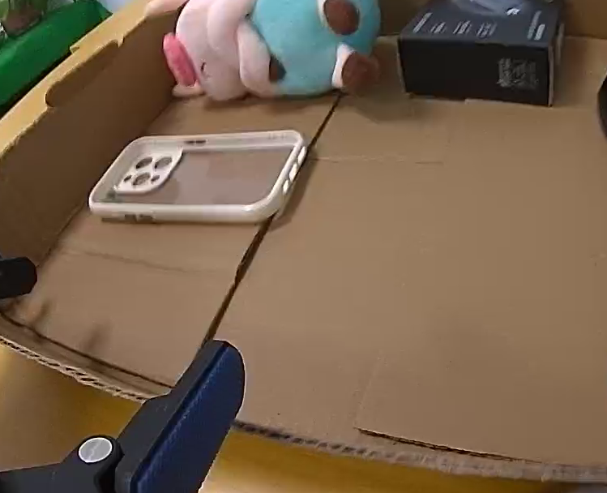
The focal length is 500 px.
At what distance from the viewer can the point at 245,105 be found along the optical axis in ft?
1.210

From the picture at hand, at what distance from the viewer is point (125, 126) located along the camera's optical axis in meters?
0.376

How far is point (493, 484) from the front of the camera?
15.2 cm

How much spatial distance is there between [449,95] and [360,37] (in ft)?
0.229

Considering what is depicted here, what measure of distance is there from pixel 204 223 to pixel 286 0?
149mm

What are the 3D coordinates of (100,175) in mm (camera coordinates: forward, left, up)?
(363, 161, 50)

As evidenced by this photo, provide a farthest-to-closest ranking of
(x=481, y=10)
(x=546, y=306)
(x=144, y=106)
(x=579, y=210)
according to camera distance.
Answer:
(x=144, y=106), (x=481, y=10), (x=579, y=210), (x=546, y=306)

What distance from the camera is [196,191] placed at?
0.311 metres

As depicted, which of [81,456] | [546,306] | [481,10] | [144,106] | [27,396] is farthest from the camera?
[144,106]

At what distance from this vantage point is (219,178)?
1.025 feet

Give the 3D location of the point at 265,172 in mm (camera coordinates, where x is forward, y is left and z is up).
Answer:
(303, 24, 45)

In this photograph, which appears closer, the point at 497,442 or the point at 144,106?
the point at 497,442

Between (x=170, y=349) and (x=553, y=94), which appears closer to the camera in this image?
(x=170, y=349)

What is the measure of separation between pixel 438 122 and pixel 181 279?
0.582 feet

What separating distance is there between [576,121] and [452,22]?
103 mm

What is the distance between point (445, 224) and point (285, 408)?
0.378 ft

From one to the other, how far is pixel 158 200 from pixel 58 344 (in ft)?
0.370

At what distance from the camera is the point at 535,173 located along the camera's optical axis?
23.7 centimetres

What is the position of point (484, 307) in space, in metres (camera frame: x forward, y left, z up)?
(0.197, -0.074, -0.026)

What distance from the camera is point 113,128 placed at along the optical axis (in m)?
0.366

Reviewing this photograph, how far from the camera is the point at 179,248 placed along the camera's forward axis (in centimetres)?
28.1

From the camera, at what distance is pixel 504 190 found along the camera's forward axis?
0.236 meters

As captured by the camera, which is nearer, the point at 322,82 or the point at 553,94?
the point at 553,94
